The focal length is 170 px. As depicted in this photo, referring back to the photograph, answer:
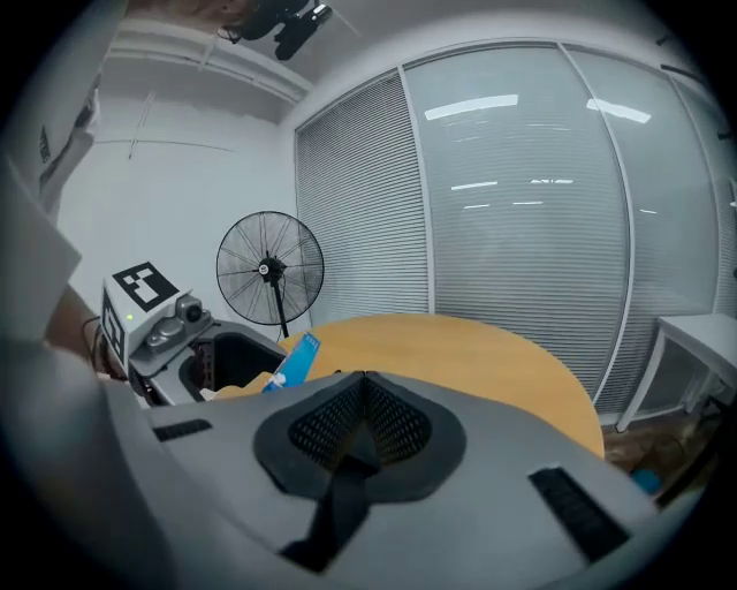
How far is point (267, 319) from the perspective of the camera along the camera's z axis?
1.087m

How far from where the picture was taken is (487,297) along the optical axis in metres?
0.760

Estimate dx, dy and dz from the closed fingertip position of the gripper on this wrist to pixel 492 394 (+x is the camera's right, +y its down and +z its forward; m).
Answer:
(0.284, 0.182, 0.198)

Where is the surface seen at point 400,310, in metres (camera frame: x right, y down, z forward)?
(0.194, 0.127, 1.037)

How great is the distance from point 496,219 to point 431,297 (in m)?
0.512

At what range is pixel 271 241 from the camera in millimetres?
1027

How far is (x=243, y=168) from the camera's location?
3.612 ft

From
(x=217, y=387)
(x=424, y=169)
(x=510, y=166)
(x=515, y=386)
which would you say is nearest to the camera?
(x=217, y=387)

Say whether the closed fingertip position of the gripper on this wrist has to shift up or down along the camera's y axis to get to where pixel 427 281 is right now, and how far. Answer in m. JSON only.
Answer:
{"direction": "up", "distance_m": 0.095}

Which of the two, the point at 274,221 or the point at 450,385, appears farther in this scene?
the point at 274,221

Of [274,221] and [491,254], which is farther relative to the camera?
[274,221]

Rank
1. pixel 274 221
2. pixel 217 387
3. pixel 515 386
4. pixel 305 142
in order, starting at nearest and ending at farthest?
1. pixel 217 387
2. pixel 515 386
3. pixel 274 221
4. pixel 305 142

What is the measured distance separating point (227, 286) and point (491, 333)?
1479 millimetres

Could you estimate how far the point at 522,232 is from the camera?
2.014ft

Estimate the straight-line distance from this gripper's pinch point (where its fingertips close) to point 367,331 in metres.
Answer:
0.620

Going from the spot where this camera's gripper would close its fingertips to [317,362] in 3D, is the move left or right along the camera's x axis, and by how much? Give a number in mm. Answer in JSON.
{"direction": "left", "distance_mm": 150}

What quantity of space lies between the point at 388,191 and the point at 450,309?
74.4 cm

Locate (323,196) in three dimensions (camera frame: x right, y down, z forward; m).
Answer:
(-0.336, -0.693, 1.183)

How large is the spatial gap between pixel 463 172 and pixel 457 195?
122 millimetres

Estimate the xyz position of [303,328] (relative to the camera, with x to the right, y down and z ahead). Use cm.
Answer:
(-58.8, 35.9, 150.3)

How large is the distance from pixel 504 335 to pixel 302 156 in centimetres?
183.3

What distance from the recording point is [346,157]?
1.011 m

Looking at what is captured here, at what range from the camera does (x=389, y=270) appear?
102.1cm

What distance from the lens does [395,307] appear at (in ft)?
3.443

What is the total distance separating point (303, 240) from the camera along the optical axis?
3.489ft

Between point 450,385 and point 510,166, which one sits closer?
point 450,385

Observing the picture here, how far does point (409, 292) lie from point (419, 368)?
583 mm
